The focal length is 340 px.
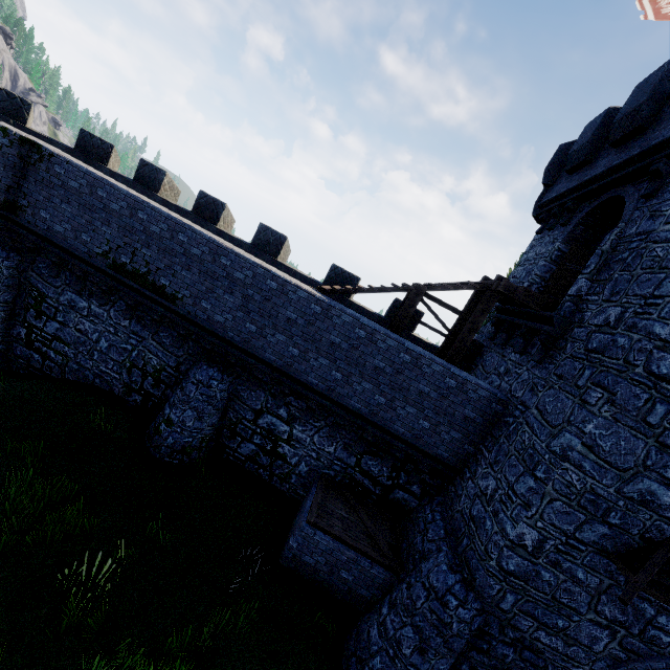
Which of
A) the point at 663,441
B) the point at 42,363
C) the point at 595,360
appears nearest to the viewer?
the point at 663,441

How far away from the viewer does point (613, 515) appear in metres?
6.68

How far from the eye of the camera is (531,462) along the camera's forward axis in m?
7.54

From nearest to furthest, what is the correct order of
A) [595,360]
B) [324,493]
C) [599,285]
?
[595,360]
[599,285]
[324,493]

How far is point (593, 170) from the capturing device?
11.4 metres

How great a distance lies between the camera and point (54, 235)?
1084cm

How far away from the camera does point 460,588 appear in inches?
290

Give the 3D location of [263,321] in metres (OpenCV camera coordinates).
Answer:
(-2.21, -0.40, 10.32)

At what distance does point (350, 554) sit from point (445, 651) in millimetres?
2809

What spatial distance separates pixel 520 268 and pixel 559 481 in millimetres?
10115

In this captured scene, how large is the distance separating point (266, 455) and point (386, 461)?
409 cm

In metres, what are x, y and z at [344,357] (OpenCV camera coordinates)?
(0.30, 0.68, 10.13)

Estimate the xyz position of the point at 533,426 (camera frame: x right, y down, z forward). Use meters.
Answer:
(4.80, 2.22, 8.11)

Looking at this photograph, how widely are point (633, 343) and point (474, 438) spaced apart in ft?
15.6

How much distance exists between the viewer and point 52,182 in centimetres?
1059

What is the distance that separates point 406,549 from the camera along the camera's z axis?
31.3 ft

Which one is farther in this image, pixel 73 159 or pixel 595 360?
pixel 73 159

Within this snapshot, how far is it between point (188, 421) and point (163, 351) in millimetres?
2700

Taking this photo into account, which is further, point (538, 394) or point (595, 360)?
point (538, 394)

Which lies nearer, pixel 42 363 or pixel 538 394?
pixel 538 394

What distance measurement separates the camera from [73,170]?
10430 mm

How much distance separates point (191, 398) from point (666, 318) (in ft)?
38.5

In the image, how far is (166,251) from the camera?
10.4 metres
